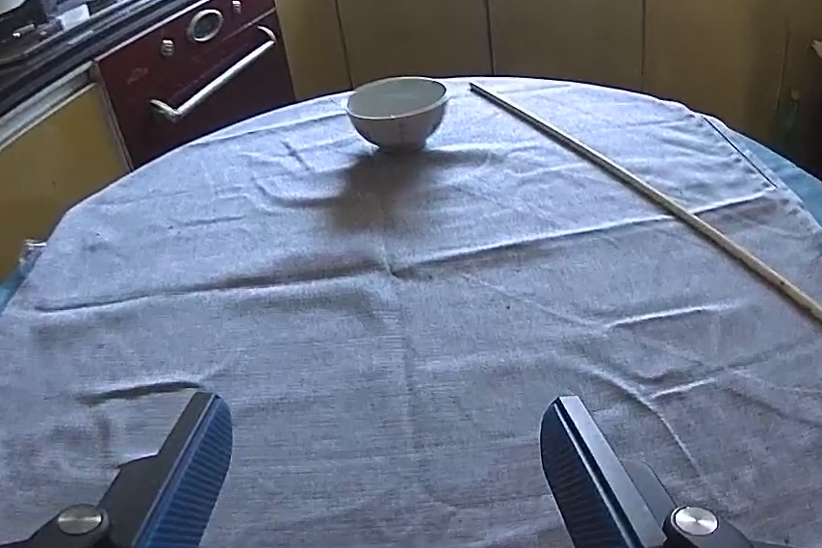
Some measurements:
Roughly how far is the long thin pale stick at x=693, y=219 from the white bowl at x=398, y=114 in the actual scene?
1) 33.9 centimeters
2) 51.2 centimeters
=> 1
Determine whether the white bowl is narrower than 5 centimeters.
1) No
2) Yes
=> 1
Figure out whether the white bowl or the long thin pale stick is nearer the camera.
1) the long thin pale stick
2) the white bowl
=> 1
